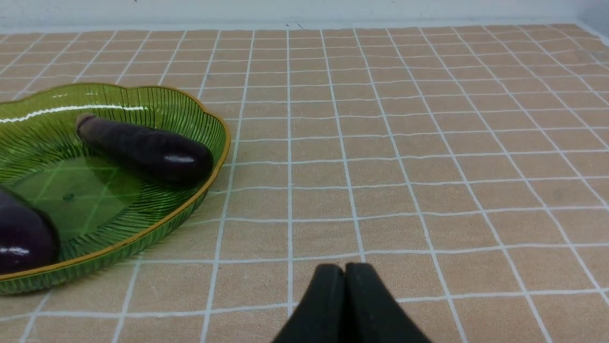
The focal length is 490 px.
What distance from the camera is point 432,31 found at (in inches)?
27.27

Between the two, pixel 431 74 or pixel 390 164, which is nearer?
pixel 390 164

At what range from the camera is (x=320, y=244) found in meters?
0.33

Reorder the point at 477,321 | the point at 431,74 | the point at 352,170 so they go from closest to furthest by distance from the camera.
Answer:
1. the point at 477,321
2. the point at 352,170
3. the point at 431,74

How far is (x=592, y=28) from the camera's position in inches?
27.46

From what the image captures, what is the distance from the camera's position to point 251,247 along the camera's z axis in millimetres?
330

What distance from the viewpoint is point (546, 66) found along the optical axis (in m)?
0.58

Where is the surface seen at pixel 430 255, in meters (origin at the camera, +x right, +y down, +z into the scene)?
(0.083, 0.055, 0.317)

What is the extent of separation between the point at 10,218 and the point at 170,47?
1.345 ft

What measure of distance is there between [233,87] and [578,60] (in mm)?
423

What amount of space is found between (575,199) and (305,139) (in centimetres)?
22.7

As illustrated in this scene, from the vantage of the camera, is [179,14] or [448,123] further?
[179,14]

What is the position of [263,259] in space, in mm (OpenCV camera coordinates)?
(-26, 57, 320)

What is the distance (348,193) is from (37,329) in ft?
0.72

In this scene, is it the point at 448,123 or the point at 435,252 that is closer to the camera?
the point at 435,252

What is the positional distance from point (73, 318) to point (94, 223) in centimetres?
8.4

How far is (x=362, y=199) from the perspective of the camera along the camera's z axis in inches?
14.53

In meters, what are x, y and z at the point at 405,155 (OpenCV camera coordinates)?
(0.087, -0.014, 0.421)

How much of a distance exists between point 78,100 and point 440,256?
335 mm

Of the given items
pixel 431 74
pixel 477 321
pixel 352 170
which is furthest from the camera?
pixel 431 74

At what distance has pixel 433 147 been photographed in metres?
0.43

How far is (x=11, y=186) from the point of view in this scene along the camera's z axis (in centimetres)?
39.5

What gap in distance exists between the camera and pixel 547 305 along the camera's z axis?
283 mm
